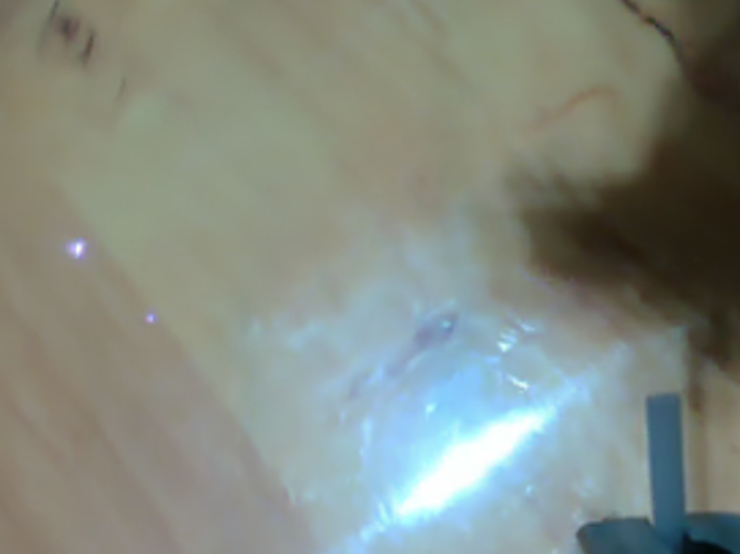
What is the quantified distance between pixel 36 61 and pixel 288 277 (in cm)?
12.9

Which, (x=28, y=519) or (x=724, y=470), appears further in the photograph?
(x=28, y=519)

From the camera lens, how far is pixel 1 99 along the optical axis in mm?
492

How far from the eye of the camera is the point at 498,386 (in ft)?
1.535

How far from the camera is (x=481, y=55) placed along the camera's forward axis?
466 millimetres

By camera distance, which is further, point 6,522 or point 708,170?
point 6,522

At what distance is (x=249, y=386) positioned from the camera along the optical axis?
1.578ft

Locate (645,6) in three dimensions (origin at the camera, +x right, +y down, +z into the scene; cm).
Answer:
(10.3, -10.1, 45.7)

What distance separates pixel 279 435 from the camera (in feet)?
1.574

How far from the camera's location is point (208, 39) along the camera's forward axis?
48.0cm

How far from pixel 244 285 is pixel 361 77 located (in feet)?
0.300

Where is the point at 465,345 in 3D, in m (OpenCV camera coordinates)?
(0.036, 0.026, 0.469)

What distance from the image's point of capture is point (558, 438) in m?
0.465

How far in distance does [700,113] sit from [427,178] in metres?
0.105

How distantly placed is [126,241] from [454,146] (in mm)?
132

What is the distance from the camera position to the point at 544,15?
0.462 meters

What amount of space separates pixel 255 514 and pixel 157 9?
0.651 feet

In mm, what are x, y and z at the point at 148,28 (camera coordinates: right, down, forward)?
(-85, -96, 484)

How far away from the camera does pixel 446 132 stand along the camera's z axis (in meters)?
0.468

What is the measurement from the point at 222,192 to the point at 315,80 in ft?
0.184
